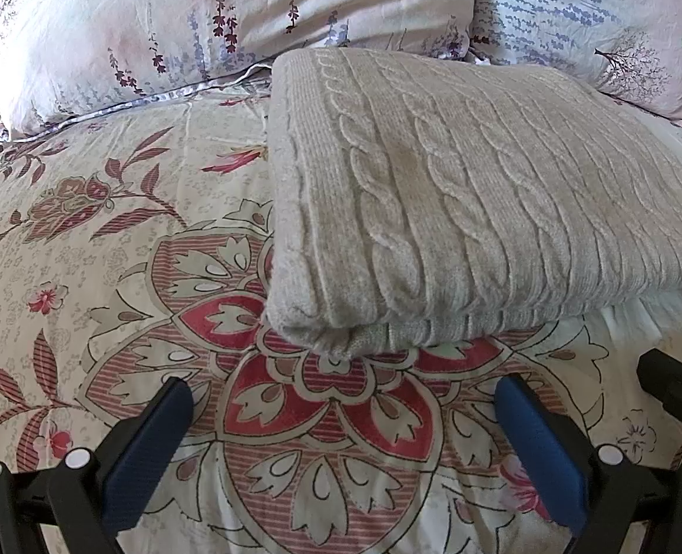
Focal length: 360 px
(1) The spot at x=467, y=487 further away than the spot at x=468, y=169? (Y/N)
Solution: N
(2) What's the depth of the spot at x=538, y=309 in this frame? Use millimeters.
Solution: ~110 mm
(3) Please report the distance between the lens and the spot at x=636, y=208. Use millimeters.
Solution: ~116 mm
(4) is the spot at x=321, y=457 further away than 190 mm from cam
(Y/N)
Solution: N
